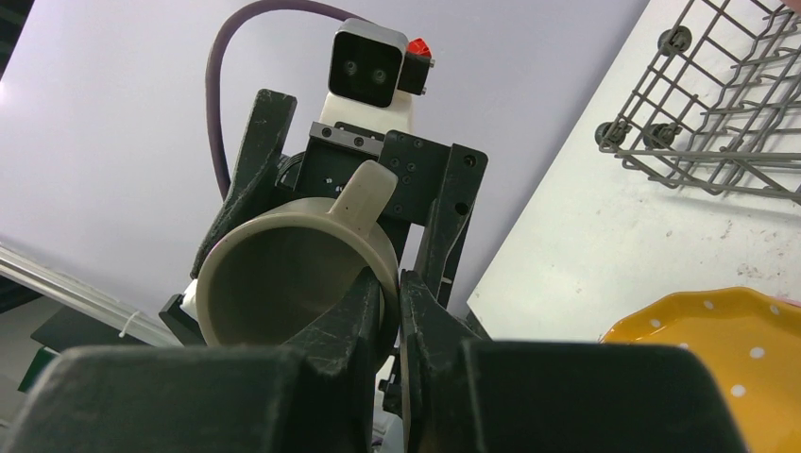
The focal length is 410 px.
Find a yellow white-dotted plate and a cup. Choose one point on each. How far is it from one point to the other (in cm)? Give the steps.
Yellow white-dotted plate: at (732, 325), depth ≈ 27.6 cm
Cup: at (281, 268), depth ≈ 16.5 cm
Difference across the image ≈ 28.0 cm
Depth difference = 27.6 − 16.5 = 11.1 cm
Total distance = √(difference across the image² + depth difference²) = √(28.0² + 11.1²) = 30.1 cm
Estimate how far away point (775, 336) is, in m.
0.249
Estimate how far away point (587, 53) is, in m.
0.770
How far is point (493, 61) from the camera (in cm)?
76.0
